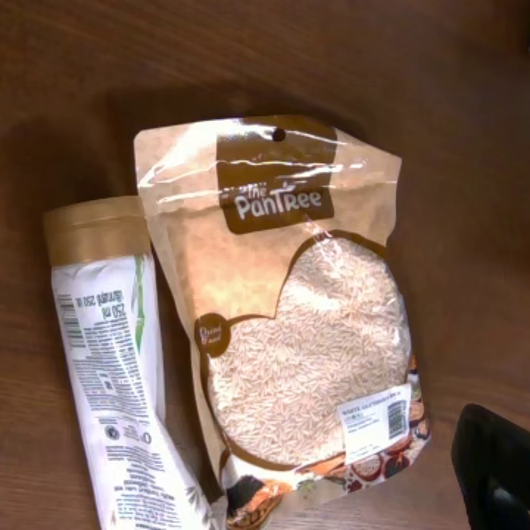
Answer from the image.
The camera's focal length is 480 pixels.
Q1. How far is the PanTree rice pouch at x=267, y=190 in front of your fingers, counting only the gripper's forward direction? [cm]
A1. 19.3 centimetres

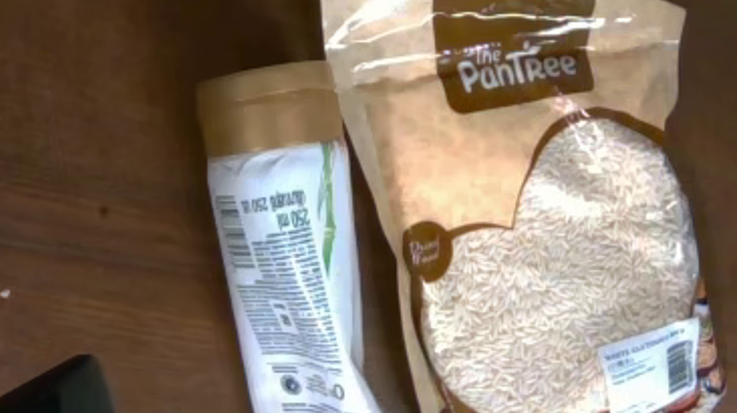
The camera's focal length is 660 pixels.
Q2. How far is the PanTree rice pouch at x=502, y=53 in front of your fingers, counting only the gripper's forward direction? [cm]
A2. 19.4 centimetres

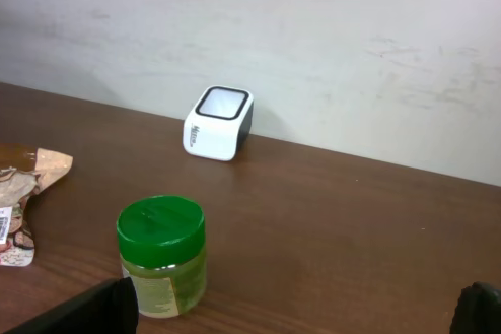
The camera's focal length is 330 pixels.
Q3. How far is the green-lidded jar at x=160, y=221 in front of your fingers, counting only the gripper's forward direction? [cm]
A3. 14.8 centimetres

